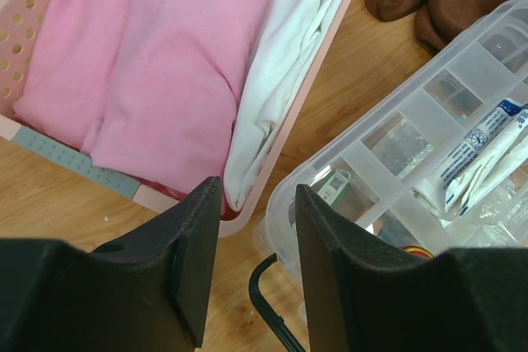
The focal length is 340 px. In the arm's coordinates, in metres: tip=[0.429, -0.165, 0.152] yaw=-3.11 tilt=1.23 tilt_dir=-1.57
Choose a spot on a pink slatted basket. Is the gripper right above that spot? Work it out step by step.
Pink slatted basket: at (7, 30)
Going straight down, the gripper lands at: (250, 209)
Gap right in the picture ~ -0.171 m
Gap up in the picture ~ 0.116 m
Picture right, in the arm's axes = (cos(yaw), sin(yaw)) = (cos(-3.11), sin(-3.11)) = (-1.000, -0.032)
Picture up, in the arm's axes = (-sin(yaw), cos(yaw)) = (0.032, -1.000)
Move = gap right * picture right + gap up * picture up = -0.171 * (-1.000, -0.032) + 0.116 * (0.032, -1.000) = (0.175, -0.111) m
Goal = tip + move = (0.429, -0.165) + (0.175, -0.111) = (0.604, -0.276) m
Length of the move = sqrt(0.175**2 + (-0.111)**2) = 0.207 m
Lined up (within 0.02 m)? 0.207 >= 0.02, so no
